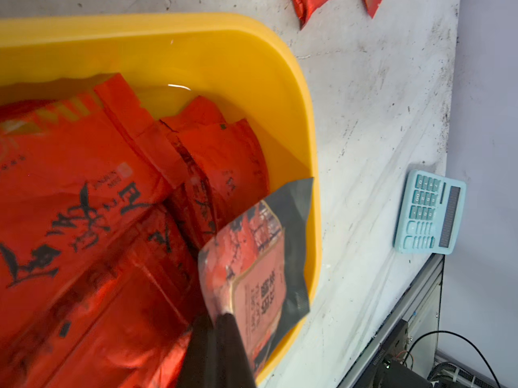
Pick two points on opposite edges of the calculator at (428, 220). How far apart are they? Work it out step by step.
Physical span ≈ 11.8 cm
Opposite edges: (422, 252), (438, 175)
Span in pixels = sqrt((438 - 422)^2 + (252 - 175)^2) = 79 px
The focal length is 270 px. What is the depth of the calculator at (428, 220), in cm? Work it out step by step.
Distance = focal length * physical span / span in pixels = 270 * 11.8 / 79 = 40.3 cm
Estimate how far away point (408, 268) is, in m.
0.468
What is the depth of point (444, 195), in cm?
44.5
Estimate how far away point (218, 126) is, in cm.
14.3
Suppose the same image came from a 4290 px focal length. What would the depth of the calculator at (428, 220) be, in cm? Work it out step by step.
Distance = focal length * physical span / span in pixels = 4290 * 11.8 / 79 = 640.8 cm
